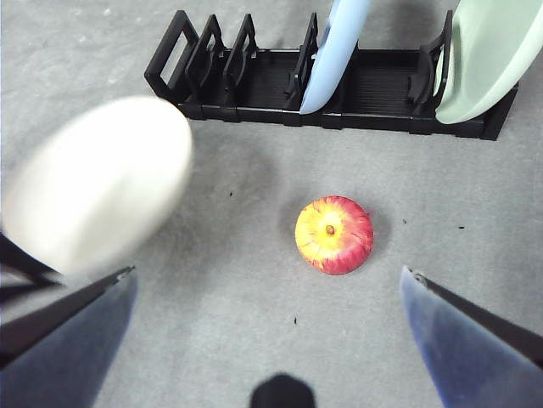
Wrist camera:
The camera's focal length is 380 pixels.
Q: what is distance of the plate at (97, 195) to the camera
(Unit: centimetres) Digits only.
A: 35.0
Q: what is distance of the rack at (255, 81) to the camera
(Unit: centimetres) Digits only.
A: 51.9
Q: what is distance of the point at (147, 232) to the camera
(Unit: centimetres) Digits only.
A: 32.8
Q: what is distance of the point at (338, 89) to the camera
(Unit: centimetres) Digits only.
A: 42.8
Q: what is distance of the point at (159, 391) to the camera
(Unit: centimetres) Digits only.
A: 36.3
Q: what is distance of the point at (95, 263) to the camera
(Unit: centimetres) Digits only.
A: 31.8
